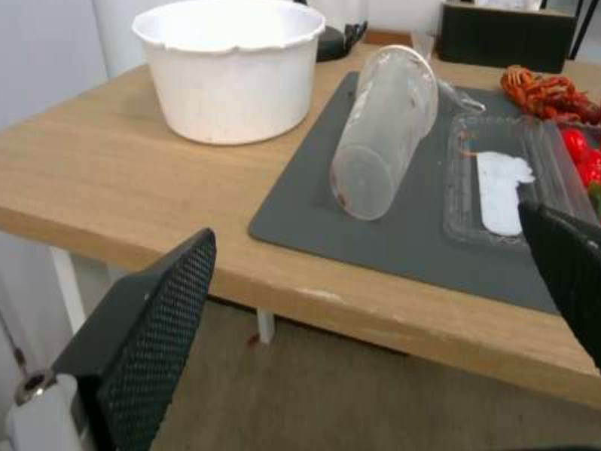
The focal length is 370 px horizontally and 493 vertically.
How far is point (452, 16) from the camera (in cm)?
66.8
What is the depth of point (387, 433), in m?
1.00
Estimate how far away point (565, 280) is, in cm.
9.6
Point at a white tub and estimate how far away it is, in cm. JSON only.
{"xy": [230, 58], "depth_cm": 36.2}
